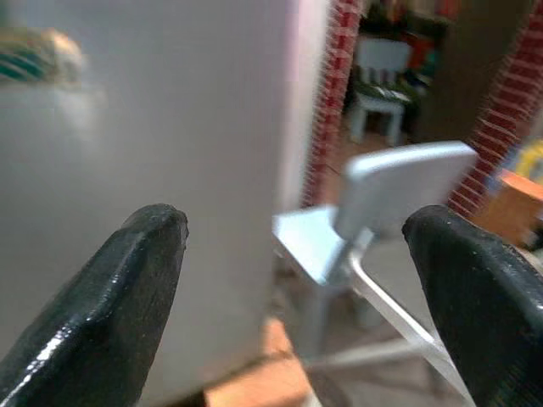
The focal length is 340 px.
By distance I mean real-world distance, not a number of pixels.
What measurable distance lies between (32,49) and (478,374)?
37.0 centimetres

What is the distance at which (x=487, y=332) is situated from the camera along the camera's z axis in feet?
0.22

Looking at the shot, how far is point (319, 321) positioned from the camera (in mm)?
924

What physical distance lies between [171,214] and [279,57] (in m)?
0.36

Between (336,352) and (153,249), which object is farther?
(336,352)

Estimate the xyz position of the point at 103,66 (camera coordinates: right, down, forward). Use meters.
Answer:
(-0.159, -0.127, 0.323)

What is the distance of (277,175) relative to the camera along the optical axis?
0.50m

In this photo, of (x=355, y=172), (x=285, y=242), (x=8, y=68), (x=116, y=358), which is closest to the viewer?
(x=116, y=358)

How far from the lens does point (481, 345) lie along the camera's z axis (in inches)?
2.74

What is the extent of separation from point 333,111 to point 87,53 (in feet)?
2.40

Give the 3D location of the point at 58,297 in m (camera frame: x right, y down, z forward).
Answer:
(-0.038, 0.017, 0.061)

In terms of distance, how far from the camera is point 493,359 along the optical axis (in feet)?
0.22

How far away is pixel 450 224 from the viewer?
8.5 centimetres

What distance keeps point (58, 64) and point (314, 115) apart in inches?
28.78

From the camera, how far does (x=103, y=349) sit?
5.8cm

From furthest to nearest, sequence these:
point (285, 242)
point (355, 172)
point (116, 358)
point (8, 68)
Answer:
point (285, 242)
point (355, 172)
point (8, 68)
point (116, 358)

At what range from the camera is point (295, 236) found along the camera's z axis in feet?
3.33

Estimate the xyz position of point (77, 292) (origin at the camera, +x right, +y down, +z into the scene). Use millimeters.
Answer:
(-35, 17, 61)

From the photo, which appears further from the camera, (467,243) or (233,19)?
(233,19)

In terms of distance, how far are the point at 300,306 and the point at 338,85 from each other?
610mm

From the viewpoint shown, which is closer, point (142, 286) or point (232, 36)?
point (142, 286)

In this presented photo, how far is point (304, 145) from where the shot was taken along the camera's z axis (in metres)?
1.00

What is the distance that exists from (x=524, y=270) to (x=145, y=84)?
361 mm
